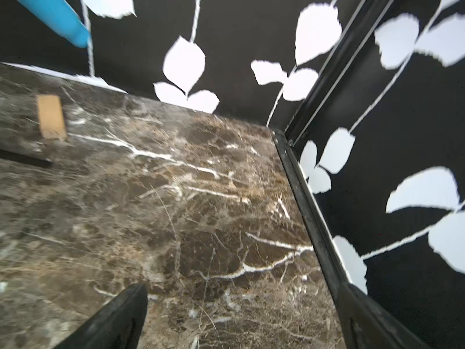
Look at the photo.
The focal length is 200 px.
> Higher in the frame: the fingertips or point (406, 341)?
The fingertips are higher in the frame.
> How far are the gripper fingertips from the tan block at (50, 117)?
Looks like 13.6 inches.
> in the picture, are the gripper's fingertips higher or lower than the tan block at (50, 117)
The gripper's fingertips are lower in the picture.
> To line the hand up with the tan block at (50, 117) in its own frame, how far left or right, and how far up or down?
Move 10.5 inches to the left and 1.5 inches up.
